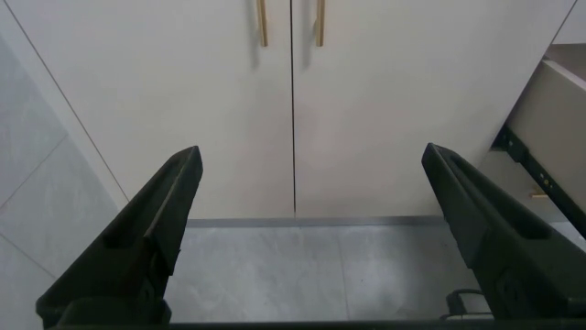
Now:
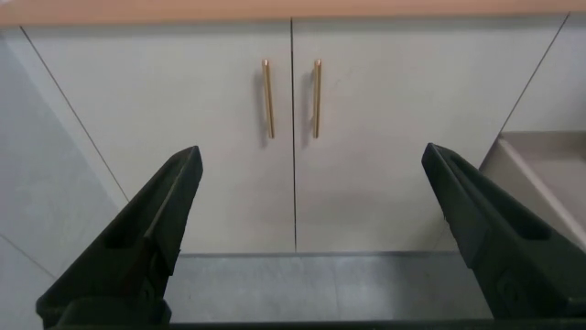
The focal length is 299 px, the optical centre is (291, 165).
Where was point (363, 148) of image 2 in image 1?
[377, 70]
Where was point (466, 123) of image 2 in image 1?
[505, 32]
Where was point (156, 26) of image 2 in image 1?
out of view
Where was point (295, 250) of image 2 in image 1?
[294, 215]
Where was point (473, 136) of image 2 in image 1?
[512, 52]
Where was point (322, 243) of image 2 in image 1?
[325, 206]
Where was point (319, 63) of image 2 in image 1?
out of view
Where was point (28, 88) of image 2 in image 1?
out of view
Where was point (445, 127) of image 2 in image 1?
[478, 39]
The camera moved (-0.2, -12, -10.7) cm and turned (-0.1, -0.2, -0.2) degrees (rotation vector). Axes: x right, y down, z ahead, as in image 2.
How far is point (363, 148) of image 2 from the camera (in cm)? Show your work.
In image 1: (377, 70)
Lens distortion: small
With the camera's turn undone = (377, 70) rotated by (0.1, 0.2, 0.2) degrees = (379, 70)
Disparity in y = 70 - 148 = -78 px
Pixels from centre = 70 - 165 = -95 px
Depth = (focal length * move down - pixels from centre * move ahead) / disparity = (299 * (-12) - (-95) * (-10.7)) / (-78) = (-3588 - 1016.5) / (-78) = -4604.5 / (-78) = 59.0 cm
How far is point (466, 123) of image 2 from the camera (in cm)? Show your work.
In image 1: (505, 32)
Lens distortion: small
With the camera's turn undone = (505, 32) rotated by (0.1, 0.2, 0.2) degrees = (507, 32)
Disparity in y = 32 - 123 = -91 px
Pixels from centre = 32 - 165 = -133 px
Depth = (focal length * move down - pixels from centre * move ahead) / disparity = (299 * (-12) - (-133) * (-10.7)) / (-91) = (-3588 - 1423.1) / (-91) = -5011.1 / (-91) = 55.1 cm
